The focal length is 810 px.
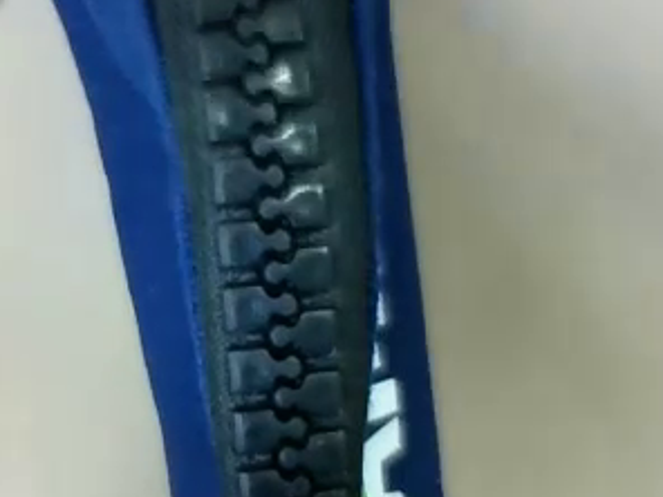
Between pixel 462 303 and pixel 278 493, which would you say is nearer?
pixel 278 493

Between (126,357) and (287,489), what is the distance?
207 mm

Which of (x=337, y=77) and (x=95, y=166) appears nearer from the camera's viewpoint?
(x=337, y=77)

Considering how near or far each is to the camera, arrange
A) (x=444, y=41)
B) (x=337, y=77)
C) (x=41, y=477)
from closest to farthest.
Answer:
(x=337, y=77)
(x=444, y=41)
(x=41, y=477)

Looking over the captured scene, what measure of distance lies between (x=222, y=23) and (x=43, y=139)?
0.208 metres

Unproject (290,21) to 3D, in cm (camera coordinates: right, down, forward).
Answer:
(-0.4, -2.3, 8.3)

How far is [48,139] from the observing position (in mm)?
269

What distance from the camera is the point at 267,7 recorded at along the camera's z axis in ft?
0.270

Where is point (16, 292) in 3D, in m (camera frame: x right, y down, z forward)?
(-0.116, 0.016, 0.287)

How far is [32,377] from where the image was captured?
296mm

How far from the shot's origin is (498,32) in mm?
241

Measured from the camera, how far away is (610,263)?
25.4 cm

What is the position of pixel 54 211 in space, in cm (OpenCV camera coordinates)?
(-9.7, -1.3, 27.6)

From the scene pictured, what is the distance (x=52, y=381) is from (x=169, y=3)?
0.242 meters

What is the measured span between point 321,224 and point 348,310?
0.010 m

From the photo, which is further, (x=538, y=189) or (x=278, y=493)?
(x=538, y=189)

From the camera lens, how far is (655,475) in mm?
270

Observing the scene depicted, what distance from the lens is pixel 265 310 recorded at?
0.088 meters

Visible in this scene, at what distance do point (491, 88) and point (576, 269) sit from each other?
64 millimetres

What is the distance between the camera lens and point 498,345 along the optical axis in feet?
0.873

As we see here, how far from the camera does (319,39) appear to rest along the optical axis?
0.273 feet

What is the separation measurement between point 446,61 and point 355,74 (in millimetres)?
168

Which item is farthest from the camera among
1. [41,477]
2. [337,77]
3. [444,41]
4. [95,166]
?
[41,477]
